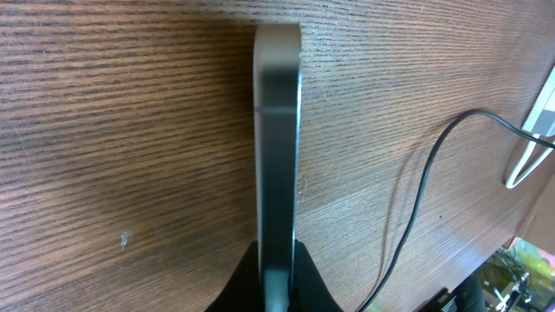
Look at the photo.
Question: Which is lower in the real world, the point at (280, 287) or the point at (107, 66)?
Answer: point at (107, 66)

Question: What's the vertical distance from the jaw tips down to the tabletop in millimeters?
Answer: 41

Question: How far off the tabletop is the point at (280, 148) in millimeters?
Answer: 59

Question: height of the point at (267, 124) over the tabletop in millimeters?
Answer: 56

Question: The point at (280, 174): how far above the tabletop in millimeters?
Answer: 59

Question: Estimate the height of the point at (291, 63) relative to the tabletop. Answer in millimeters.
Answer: 56

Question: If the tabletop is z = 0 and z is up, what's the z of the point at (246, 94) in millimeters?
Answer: 0

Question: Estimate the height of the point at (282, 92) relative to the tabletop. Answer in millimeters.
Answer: 57

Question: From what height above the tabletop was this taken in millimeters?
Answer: 96

